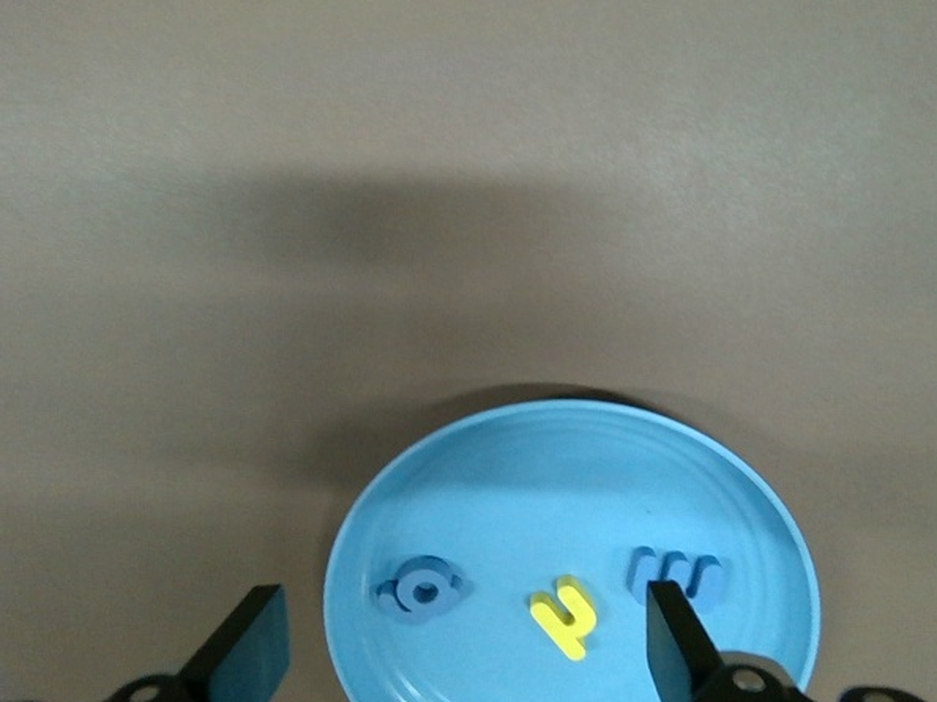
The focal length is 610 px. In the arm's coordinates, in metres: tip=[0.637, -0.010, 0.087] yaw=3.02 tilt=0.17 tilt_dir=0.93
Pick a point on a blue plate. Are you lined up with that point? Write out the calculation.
Blue plate: pixel (524, 496)
Going straight down, the gripper lands at: (496, 462)
Error right in the image ≈ 0.011 m
Error up in the image ≈ -0.016 m
Image right, in the arm's axes = (cos(yaw), sin(yaw)) = (cos(3.02), sin(3.02)) = (-0.993, 0.121)
Image up, in the arm's axes = (-sin(yaw), cos(yaw)) = (-0.121, -0.993)
Move = error right × image right + error up × image up = 0.011 × (-0.993, 0.121) + (-0.016) × (-0.121, -0.993) = (-0.009, 0.017) m
New position = tip + move = (0.637, -0.010) + (-0.009, 0.017) = (0.628, 0.007) m
Length of the move = √((-0.009)² + 0.017²) = 0.019 m
Lined up (within 0.02 m)? 0.019 < 0.02, so yes
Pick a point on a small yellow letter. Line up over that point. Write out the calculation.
Small yellow letter: pixel (573, 625)
Going straight down, the gripper lands at: (496, 462)
Error right in the image ≈ 0.032 m
Error up in the image ≈ -0.072 m
Image right, in the arm's axes = (cos(yaw), sin(yaw)) = (cos(3.02), sin(3.02)) = (-0.993, 0.121)
Image up, in the arm's axes = (-sin(yaw), cos(yaw)) = (-0.121, -0.993)
Move = error right × image right + error up × image up = 0.032 × (-0.993, 0.121) + (-0.072) × (-0.121, -0.993) = (-0.023, 0.075) m
New position = tip + move = (0.637, -0.010) + (-0.023, 0.075) = (0.614, 0.065) m
Length of the move = √((-0.023)² + 0.075²) = 0.078 m
Lined up before moving (within 0.02 m)? 0.078 ≥ 0.02, so no
